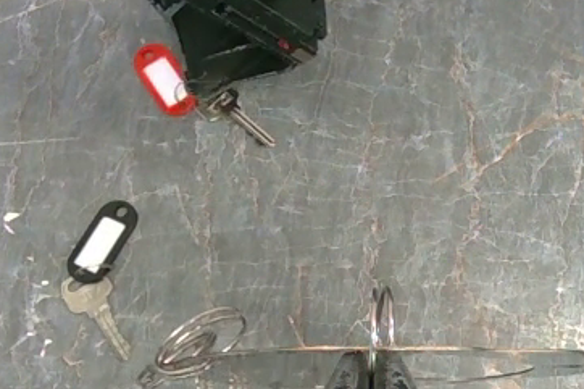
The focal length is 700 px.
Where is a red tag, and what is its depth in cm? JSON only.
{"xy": [157, 66], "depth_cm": 38.8}
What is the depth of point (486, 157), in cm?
38.8
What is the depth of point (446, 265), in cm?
37.2
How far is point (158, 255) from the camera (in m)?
0.368
